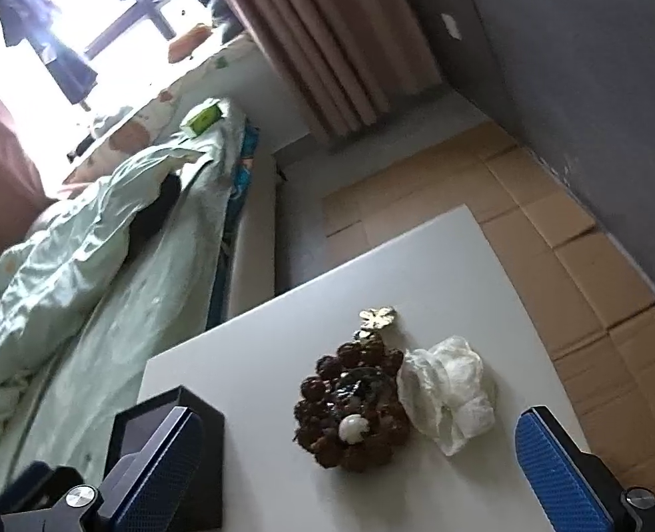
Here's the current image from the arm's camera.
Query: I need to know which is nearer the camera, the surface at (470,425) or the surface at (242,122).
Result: the surface at (470,425)
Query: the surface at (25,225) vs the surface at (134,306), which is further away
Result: the surface at (25,225)
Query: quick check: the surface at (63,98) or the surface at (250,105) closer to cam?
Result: the surface at (250,105)
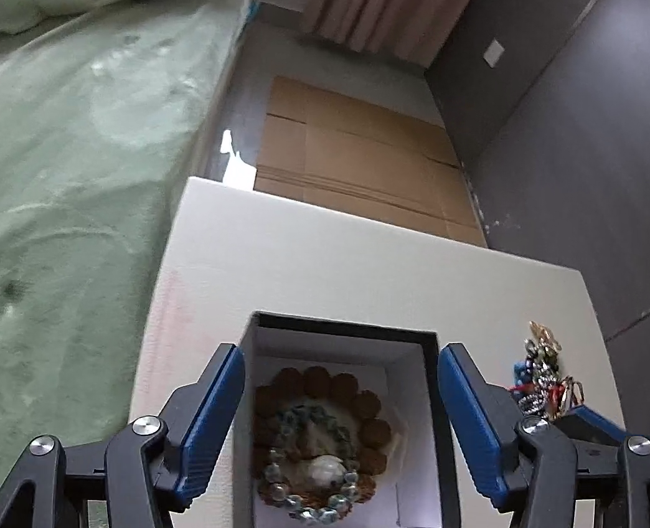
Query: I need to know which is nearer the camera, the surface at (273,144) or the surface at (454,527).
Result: the surface at (454,527)
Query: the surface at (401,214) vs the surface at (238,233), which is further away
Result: the surface at (401,214)
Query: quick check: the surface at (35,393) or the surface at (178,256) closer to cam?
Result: the surface at (35,393)
